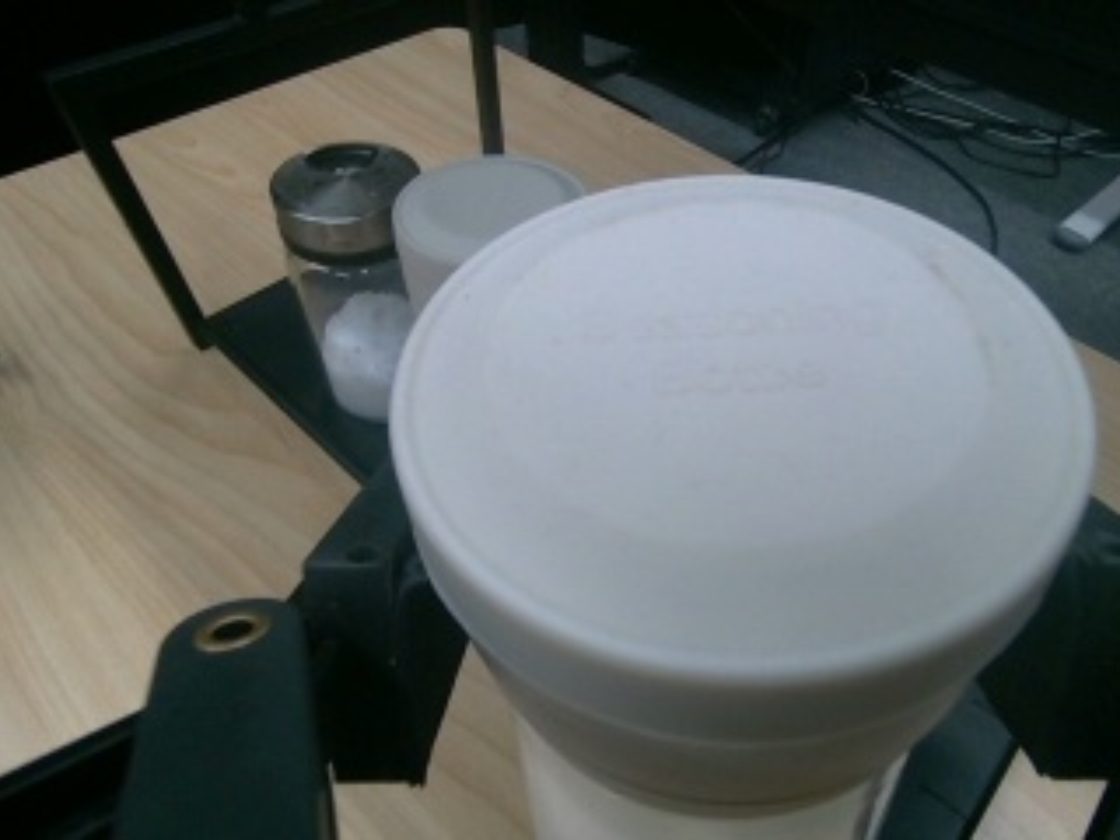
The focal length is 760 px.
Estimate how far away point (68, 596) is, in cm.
28.3
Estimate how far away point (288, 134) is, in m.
0.503
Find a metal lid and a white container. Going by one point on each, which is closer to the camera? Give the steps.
Metal lid: pixel (341, 183), depth ≈ 26.9 cm
White container: pixel (743, 425), depth ≈ 6.0 cm
Depths: 6.0 < 26.9
Answer: white container
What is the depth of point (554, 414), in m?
0.061
